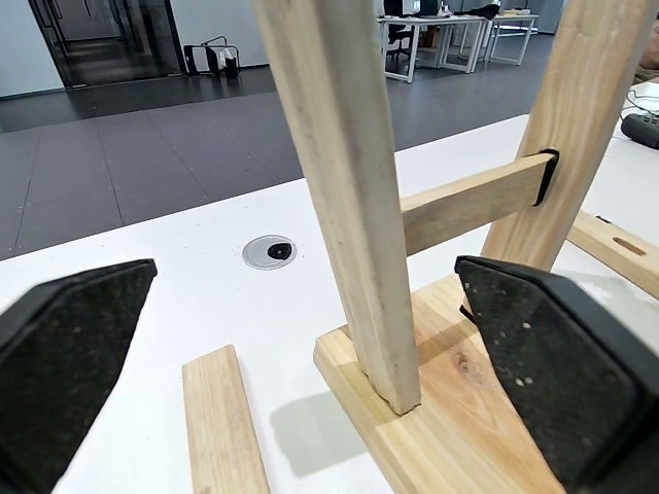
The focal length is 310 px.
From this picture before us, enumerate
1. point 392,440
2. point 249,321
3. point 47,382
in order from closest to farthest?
point 47,382 < point 392,440 < point 249,321

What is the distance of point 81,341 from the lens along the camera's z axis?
2.66 inches

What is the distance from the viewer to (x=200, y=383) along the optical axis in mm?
209

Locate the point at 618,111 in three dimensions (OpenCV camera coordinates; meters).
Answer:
(0.130, -0.066, 0.137)

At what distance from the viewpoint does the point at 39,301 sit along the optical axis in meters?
0.06

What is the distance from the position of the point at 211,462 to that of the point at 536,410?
17.0 centimetres

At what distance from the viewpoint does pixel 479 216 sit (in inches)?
6.26

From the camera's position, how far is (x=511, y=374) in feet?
0.24

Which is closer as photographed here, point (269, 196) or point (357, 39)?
point (357, 39)

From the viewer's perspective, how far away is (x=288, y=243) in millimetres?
367

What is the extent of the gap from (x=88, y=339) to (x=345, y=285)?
10.1 centimetres

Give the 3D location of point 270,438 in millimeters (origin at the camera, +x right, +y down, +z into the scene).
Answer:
(-35, 113, 195)

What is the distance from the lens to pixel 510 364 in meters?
0.07

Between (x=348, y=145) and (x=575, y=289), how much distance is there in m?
0.07

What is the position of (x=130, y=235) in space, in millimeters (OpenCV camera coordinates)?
(-235, -28, 377)

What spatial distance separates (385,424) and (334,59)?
0.591ft

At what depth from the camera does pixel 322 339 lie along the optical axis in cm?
22.6

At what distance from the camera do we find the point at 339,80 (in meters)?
0.08

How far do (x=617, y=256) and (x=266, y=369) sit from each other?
0.37 meters

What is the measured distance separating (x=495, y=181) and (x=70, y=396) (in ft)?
0.57

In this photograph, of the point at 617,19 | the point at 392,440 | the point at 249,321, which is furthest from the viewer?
the point at 249,321

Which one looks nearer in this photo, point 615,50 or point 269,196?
point 615,50
